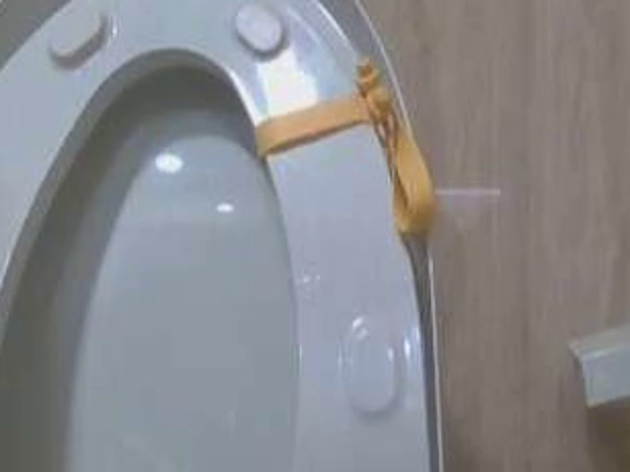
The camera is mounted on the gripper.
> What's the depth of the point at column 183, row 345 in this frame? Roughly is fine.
51 centimeters
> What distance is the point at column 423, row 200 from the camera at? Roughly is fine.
41 centimeters
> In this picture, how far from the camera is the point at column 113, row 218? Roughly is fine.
54 centimeters
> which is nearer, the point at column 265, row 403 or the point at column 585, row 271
the point at column 265, row 403
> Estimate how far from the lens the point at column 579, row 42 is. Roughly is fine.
70 centimeters
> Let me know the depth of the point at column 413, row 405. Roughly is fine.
39 centimeters
